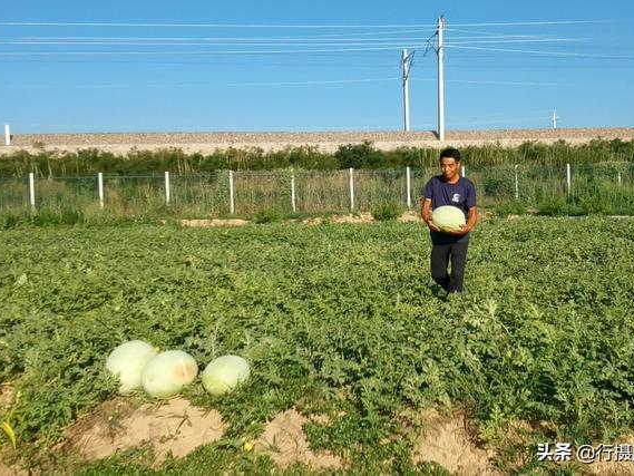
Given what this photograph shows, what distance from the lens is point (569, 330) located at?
5.01m

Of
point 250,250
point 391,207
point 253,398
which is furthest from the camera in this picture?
point 391,207

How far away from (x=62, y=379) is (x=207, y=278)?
11.6 feet

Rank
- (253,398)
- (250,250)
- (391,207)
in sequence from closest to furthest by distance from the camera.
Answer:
(253,398), (250,250), (391,207)

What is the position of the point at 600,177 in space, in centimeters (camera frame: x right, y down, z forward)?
(1085, -231, 2423)

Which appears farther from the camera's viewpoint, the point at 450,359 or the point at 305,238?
the point at 305,238

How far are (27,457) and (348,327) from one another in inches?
100

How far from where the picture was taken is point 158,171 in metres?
36.9

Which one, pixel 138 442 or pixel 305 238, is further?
pixel 305 238

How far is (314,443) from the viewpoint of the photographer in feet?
12.0

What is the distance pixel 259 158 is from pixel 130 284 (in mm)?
33187

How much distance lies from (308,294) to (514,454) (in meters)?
3.56

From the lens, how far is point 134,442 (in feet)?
12.7

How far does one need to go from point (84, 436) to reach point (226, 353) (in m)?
1.19

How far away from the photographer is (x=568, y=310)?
18.7ft

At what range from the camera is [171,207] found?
865 inches

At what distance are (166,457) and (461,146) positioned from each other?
4219cm

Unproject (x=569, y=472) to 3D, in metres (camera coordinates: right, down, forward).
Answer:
(1.32, 1.22, 3.30)

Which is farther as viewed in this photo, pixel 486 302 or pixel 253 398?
pixel 486 302

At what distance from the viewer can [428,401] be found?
385 centimetres

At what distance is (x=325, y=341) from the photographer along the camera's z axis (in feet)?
15.3

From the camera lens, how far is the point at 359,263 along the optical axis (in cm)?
949

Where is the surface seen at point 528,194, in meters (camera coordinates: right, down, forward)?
(8.05, -1.65, 24.08)
